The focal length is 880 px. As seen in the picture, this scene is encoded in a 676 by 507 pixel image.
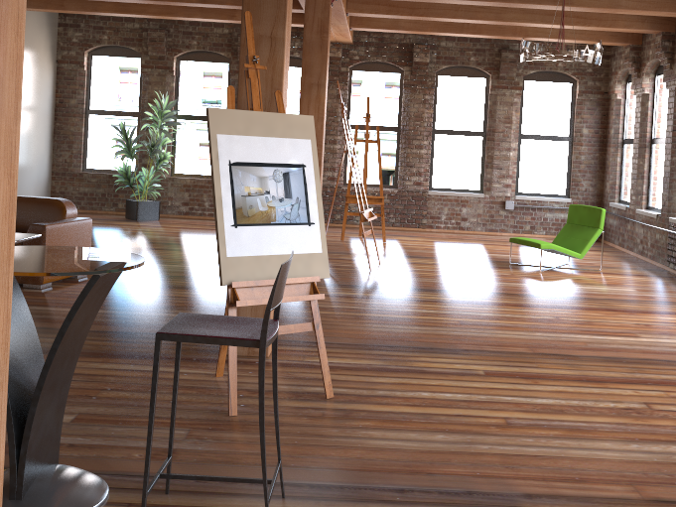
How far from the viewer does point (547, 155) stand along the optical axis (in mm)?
14831

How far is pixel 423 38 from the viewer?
1449 cm

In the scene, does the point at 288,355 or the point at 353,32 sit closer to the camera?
the point at 288,355

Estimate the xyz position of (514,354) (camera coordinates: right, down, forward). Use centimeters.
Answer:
(124, 71, 620)

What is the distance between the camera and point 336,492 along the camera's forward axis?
145 inches

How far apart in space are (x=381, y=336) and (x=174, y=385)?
3193 millimetres

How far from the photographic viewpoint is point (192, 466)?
3.91m

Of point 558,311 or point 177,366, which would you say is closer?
point 177,366

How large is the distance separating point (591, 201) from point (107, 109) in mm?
8392

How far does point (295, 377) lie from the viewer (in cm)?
538

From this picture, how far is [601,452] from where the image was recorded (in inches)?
168

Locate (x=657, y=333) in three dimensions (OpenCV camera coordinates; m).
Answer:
(2.62, 0.66, 7.15)

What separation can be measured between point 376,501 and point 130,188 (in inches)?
481

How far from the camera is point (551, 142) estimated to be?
14.8 m

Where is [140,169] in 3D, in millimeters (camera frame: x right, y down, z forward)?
(-3337, -1438, 15068)

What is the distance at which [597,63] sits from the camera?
820 centimetres

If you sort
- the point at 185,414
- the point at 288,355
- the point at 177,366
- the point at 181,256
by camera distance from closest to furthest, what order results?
the point at 177,366 → the point at 185,414 → the point at 288,355 → the point at 181,256

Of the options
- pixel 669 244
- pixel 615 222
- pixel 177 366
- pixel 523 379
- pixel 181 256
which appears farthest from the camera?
pixel 615 222

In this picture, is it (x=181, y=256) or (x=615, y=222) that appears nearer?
(x=181, y=256)

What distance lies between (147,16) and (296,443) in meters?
10.1

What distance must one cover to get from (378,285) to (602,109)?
24.4 ft

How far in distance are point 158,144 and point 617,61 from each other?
753 centimetres

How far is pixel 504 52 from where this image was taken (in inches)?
562
